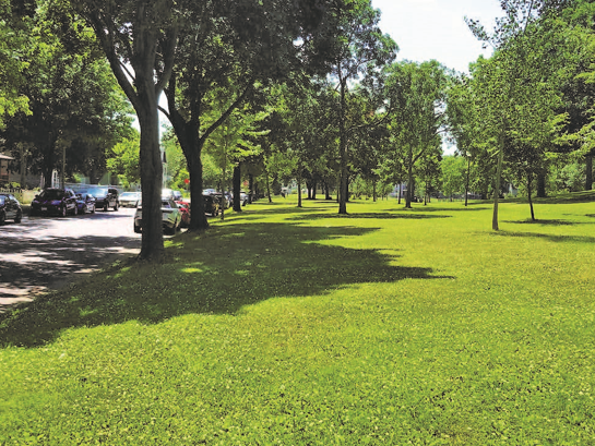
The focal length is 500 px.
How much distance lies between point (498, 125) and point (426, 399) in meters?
21.1

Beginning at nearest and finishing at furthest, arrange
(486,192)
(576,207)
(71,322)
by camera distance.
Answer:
(71,322), (576,207), (486,192)

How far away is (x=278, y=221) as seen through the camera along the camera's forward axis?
106ft

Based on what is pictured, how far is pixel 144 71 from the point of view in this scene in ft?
49.4

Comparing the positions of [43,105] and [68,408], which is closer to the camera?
[68,408]

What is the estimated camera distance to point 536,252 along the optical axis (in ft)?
52.4

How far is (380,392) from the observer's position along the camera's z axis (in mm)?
5297

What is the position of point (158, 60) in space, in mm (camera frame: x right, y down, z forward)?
(-5976, -7046, 21512)

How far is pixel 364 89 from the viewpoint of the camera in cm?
4039

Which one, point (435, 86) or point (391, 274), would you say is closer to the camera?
point (391, 274)

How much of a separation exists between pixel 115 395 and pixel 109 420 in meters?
0.63

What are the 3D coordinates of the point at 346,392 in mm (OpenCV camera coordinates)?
(532, 1810, 5325)

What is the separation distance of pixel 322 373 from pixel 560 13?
74.9 feet

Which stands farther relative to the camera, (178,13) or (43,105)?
(43,105)

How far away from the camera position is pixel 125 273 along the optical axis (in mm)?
13459

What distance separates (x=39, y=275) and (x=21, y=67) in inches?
680

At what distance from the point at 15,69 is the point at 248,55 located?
15.0 m

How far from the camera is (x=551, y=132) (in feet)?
87.7

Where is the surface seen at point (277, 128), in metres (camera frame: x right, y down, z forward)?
(-1.59, -7.91, 41.19)

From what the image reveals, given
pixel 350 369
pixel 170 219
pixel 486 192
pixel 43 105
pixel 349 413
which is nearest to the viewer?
pixel 349 413

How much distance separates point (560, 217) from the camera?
30672 mm

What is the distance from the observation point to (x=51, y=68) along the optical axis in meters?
43.4

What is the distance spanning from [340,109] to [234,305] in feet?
98.0
